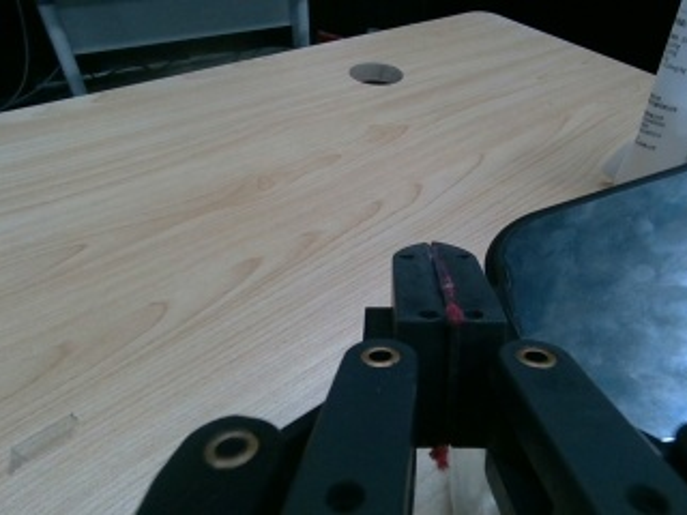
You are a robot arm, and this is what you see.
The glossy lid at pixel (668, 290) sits 8.9 centimetres from the camera.
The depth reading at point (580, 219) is 10.8 centimetres.
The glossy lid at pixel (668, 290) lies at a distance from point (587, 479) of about 6.2 centimetres.
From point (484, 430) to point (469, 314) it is 2.0 centimetres.
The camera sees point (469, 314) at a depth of 7.9 centimetres.
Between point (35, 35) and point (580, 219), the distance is 173.6 centimetres.
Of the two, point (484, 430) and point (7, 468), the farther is point (7, 468).
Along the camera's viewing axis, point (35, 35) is 142.2 centimetres out.
